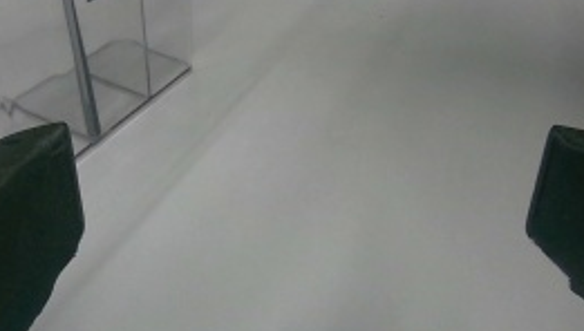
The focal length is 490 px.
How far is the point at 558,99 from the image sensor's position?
296mm

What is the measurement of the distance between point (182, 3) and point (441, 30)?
197 mm

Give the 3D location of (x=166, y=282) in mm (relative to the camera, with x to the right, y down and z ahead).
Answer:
(-44, 41, 169)

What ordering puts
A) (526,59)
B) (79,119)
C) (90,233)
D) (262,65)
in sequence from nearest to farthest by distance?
(90,233)
(79,119)
(262,65)
(526,59)

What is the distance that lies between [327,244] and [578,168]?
0.12 metres

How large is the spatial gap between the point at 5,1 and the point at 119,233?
89 millimetres

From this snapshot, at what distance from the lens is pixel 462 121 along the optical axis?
0.870ft

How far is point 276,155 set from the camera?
228mm

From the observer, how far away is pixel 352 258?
187mm

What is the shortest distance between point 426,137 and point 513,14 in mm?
204

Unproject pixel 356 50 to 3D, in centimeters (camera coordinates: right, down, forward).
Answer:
(4.1, -7.4, 31.5)

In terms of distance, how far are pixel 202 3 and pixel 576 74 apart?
0.26m

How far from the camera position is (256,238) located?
0.19 metres

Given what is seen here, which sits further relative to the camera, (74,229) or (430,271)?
(430,271)

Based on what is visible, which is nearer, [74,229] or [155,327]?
[74,229]

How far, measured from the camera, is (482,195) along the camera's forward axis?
222 millimetres

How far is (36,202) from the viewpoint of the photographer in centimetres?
6.6

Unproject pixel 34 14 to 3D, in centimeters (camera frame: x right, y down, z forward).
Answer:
(-8.8, -5.2, 16.1)

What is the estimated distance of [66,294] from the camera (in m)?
0.16

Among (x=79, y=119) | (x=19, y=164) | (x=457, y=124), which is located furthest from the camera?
(x=457, y=124)

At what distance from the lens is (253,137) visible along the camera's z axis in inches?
9.28

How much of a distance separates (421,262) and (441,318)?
2.4cm

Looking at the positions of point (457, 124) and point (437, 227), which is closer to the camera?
point (437, 227)
